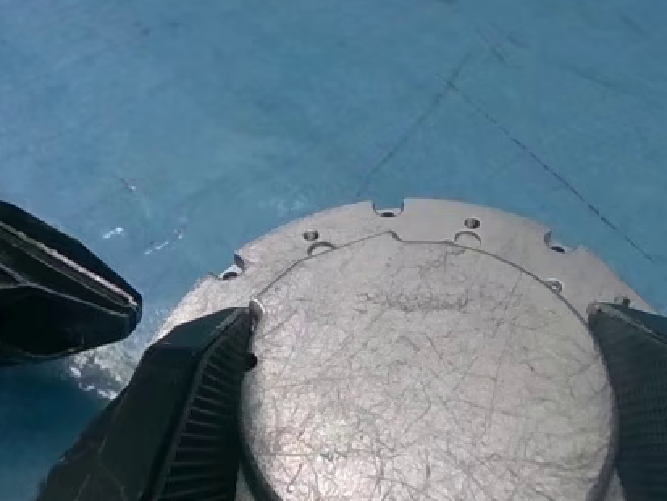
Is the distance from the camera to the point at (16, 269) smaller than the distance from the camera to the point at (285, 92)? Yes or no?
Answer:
Yes
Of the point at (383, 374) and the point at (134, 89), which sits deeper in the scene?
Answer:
The point at (134, 89)
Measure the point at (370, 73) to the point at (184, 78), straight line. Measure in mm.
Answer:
66 millimetres
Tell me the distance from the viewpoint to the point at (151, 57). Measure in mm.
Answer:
237 millimetres
